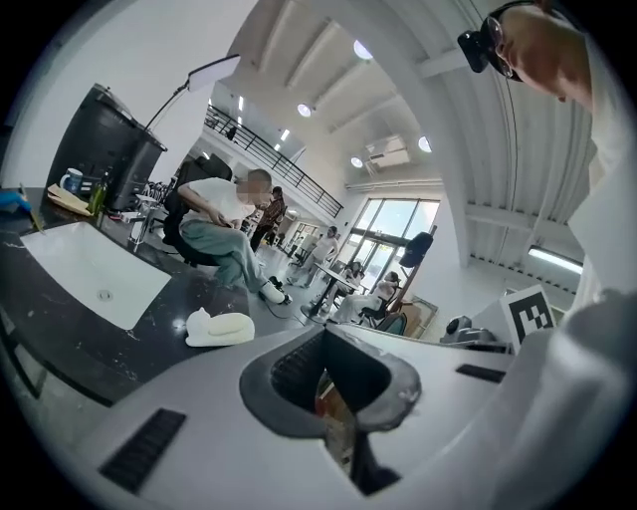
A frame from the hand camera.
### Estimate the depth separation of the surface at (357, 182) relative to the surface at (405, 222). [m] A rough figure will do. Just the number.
1.9

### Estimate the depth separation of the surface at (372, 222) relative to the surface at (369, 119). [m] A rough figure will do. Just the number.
1.9

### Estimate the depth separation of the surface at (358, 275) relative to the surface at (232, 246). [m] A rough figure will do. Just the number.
2.2

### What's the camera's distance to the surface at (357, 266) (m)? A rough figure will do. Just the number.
3.1

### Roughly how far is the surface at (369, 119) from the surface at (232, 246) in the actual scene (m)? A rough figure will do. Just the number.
5.9

